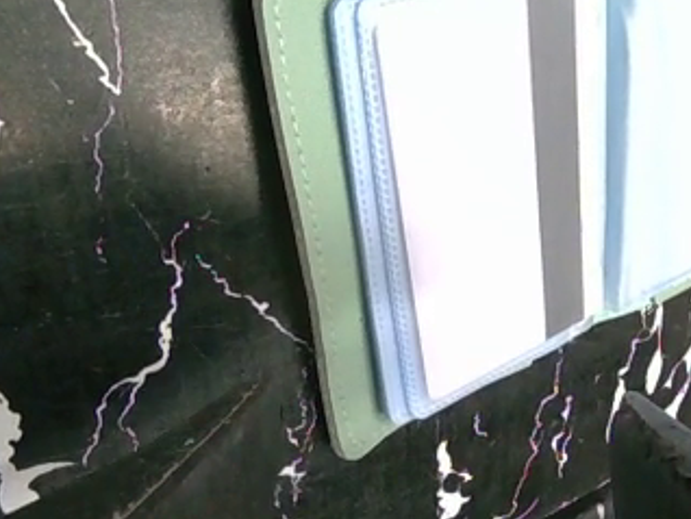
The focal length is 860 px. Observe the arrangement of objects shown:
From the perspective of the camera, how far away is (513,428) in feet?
0.739

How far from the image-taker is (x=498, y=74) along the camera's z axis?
168 mm

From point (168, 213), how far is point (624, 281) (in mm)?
119

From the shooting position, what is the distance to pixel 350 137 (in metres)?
0.158

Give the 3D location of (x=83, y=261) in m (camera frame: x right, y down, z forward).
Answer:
(-0.044, 0.001, 0.150)

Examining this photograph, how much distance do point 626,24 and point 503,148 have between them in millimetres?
42

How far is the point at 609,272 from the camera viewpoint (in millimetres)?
211

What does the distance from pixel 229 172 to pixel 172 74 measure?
0.020 m

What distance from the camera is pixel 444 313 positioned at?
0.183 metres

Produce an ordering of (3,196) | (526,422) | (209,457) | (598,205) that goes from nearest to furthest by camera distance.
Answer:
(209,457), (3,196), (598,205), (526,422)

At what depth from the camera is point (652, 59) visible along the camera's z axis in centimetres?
19.1

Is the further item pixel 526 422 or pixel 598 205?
pixel 526 422

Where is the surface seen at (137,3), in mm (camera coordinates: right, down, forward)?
(-32, -40, 140)

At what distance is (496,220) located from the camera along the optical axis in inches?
7.15

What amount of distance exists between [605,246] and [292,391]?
0.085m

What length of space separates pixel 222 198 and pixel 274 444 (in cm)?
4.5

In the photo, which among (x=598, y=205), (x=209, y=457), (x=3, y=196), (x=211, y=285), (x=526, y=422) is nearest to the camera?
(x=209, y=457)

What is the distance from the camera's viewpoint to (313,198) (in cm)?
16.0

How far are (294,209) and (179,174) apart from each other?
2.1 cm

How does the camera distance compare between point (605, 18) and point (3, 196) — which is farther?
point (605, 18)

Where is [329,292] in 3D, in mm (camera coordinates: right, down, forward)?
(-3, 7, 170)

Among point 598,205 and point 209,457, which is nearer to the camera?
point 209,457

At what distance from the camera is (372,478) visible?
0.667 ft
